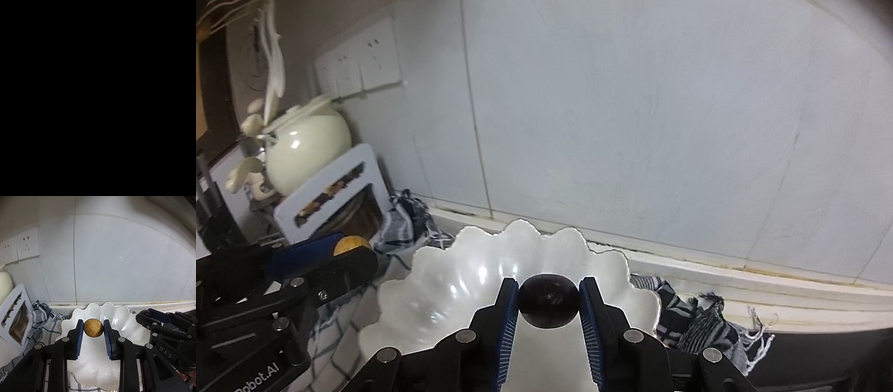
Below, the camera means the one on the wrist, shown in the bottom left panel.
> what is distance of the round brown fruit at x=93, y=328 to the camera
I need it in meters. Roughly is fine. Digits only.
0.11
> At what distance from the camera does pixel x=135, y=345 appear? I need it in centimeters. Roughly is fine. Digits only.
7
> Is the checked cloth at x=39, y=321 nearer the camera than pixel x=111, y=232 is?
no
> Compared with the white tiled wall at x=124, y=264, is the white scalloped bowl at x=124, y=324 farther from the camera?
yes
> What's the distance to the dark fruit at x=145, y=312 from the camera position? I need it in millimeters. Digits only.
159
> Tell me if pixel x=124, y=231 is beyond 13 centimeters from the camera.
yes
